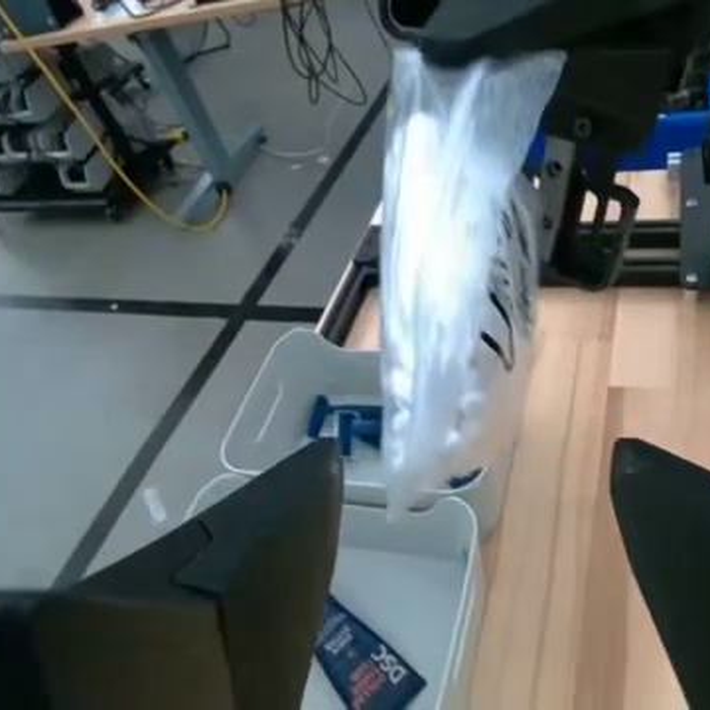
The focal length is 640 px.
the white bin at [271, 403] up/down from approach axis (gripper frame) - 147 mm down
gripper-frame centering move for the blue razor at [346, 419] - 75 mm left / 168 mm down
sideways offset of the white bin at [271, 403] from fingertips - 131 mm left
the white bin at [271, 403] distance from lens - 503 mm
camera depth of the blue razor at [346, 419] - 524 mm
